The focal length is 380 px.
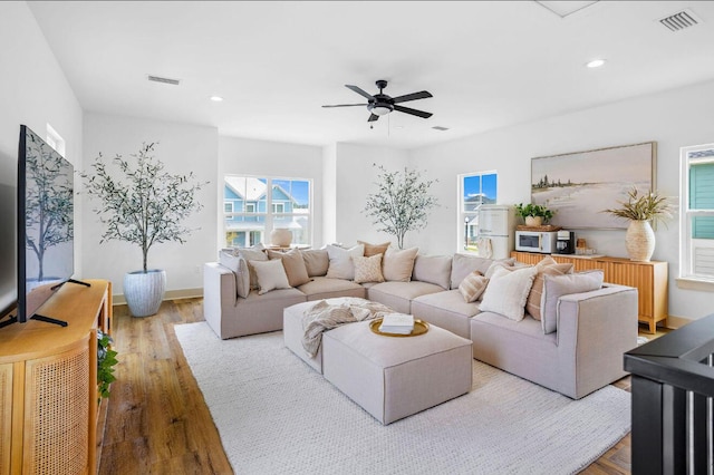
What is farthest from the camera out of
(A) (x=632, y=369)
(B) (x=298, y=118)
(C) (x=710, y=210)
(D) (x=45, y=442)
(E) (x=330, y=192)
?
(E) (x=330, y=192)

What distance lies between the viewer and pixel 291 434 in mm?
2168

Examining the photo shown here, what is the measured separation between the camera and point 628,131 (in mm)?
4543

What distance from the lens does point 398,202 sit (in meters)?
7.25

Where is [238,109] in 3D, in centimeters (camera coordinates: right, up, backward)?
(-156, 167, -494)

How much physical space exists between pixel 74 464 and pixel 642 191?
219 inches

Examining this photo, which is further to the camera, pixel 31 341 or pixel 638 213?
pixel 638 213

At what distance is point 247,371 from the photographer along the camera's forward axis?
3037 mm

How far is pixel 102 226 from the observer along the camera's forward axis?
5.23m

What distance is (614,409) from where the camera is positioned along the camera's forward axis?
2.43 m

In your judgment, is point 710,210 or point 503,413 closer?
point 503,413

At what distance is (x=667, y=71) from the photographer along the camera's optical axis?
3650mm

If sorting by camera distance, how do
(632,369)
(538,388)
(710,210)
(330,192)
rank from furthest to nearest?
(330,192) > (710,210) > (538,388) > (632,369)

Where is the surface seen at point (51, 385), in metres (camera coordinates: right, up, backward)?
(-1.21, -0.59, -1.49)

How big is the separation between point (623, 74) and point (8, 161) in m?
5.07

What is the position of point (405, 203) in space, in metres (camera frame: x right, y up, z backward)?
(0.93, 0.65, -7.20)

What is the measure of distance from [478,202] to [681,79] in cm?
320

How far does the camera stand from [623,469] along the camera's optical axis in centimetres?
187

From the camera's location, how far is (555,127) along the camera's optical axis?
208 inches

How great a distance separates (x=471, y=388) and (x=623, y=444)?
88cm

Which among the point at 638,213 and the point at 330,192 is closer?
the point at 638,213

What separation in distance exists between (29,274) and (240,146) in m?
5.23

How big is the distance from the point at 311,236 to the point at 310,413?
17.0 ft
